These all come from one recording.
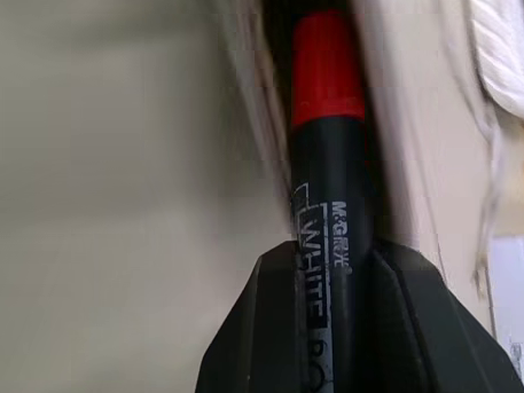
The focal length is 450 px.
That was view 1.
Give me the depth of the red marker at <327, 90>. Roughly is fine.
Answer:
99 millimeters
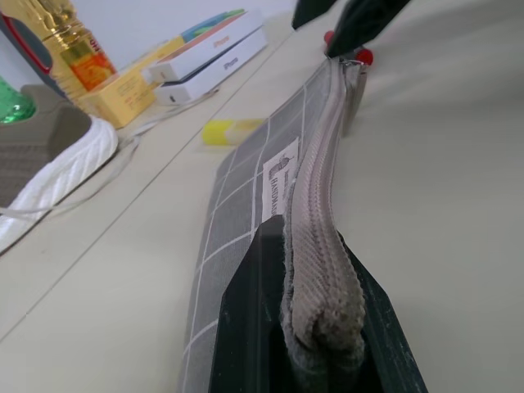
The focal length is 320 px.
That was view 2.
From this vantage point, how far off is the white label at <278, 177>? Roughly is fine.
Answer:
144 millimeters
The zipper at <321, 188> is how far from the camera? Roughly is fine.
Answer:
80 millimeters
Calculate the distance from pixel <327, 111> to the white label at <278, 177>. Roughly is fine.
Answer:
39 millimeters
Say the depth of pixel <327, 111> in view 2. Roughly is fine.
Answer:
115 millimeters
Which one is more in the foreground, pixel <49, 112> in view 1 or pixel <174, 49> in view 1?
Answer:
pixel <49, 112> in view 1
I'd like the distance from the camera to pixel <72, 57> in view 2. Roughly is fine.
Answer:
516 millimeters
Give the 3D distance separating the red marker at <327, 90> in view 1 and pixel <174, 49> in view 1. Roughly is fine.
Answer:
78 millimeters
